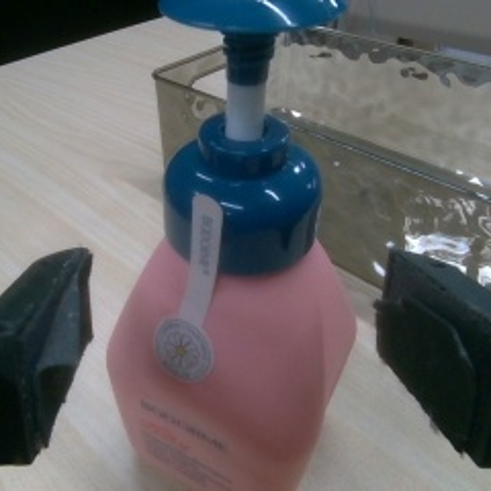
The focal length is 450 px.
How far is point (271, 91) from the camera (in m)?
0.387
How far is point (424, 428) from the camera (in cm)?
18.8
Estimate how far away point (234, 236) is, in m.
0.096
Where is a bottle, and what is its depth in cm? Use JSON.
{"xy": [232, 340], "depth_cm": 10.8}
